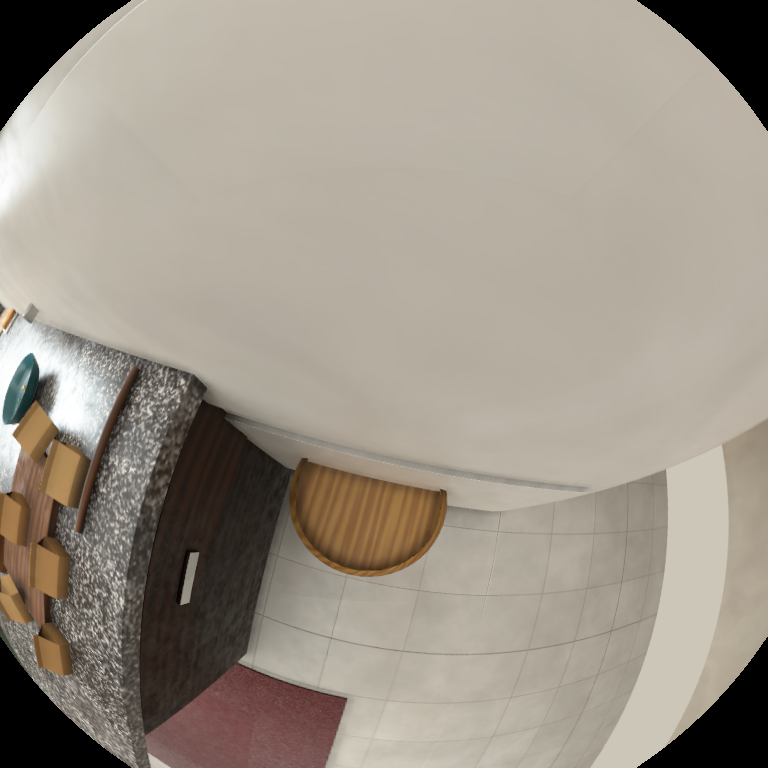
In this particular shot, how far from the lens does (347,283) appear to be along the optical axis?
0.158 meters

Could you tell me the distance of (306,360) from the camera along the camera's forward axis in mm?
251

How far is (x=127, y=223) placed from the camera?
0.399ft

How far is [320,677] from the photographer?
2.335 ft

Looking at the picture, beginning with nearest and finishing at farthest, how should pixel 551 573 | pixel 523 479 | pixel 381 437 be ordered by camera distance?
pixel 381 437
pixel 523 479
pixel 551 573

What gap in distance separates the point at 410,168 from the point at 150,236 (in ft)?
0.637

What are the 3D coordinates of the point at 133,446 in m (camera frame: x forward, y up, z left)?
(0.300, -0.098, 0.393)

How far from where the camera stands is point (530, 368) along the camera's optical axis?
0.613 ft

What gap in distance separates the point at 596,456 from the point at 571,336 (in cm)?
28.2

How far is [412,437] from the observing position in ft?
1.227

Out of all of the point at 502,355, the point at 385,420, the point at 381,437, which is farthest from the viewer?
the point at 381,437

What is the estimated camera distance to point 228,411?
0.570m

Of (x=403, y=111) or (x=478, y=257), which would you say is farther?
(x=478, y=257)

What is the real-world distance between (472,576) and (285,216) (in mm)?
1367

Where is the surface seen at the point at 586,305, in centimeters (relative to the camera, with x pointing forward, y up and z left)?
(12.4, 4.5, -11.5)

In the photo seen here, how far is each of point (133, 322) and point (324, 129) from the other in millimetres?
366

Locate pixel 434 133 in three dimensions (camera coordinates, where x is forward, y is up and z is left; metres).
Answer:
(0.074, 0.096, -0.019)

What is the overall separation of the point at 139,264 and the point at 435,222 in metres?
0.250

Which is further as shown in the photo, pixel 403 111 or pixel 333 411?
pixel 333 411

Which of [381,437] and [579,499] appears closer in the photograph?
[381,437]

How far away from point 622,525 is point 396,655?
4.715 feet

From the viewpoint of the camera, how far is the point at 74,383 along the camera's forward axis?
0.336 metres

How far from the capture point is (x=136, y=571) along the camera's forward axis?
0.741 feet
